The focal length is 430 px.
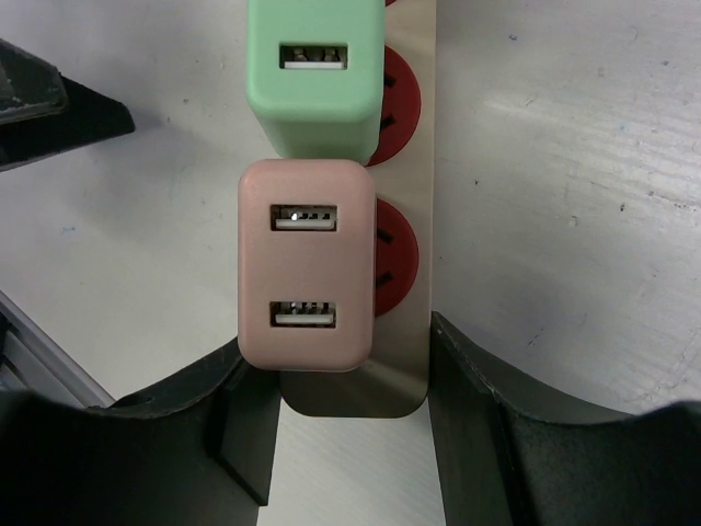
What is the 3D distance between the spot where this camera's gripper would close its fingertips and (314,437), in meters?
0.078

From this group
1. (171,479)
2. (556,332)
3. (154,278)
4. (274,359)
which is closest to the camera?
(171,479)

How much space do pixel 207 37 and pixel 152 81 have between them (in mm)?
44

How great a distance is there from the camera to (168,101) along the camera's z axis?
0.742ft

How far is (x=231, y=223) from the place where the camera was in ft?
0.690

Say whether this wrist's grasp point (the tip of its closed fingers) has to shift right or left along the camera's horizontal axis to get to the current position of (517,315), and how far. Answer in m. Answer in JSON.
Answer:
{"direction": "right", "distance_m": 0.057}

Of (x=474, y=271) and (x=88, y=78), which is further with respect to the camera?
(x=88, y=78)

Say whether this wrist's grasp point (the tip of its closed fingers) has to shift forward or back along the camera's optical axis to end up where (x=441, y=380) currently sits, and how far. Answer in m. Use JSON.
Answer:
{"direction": "back", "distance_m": 0.029}

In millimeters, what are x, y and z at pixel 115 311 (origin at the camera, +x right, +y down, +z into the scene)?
(-149, 26, 261)

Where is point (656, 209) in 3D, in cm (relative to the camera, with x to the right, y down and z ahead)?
(9.0, -1.8, 12.9)

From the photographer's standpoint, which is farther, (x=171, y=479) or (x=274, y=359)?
(x=274, y=359)

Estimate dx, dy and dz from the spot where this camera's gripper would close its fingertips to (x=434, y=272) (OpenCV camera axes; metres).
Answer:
(0.030, -0.017, 0.014)

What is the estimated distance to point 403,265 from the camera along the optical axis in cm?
12.0

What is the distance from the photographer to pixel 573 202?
0.457 ft

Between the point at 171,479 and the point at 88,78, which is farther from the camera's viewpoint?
the point at 88,78

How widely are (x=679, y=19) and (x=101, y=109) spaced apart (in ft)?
0.773

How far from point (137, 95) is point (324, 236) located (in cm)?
21.4

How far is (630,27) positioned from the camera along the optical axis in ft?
0.422

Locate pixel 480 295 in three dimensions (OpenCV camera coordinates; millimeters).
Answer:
(44, 9, 156)

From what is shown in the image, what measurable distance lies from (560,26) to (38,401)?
16.4 centimetres

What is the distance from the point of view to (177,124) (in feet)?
0.734

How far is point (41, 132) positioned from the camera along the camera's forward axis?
0.665 ft

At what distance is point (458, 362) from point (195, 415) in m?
0.058

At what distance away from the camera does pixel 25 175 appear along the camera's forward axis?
0.303m

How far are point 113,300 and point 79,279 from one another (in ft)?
0.124

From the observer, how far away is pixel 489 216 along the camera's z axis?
15.3 cm

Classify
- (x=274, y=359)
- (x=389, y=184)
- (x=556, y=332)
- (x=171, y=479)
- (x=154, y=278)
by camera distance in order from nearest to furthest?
(x=171, y=479) < (x=274, y=359) < (x=389, y=184) < (x=556, y=332) < (x=154, y=278)
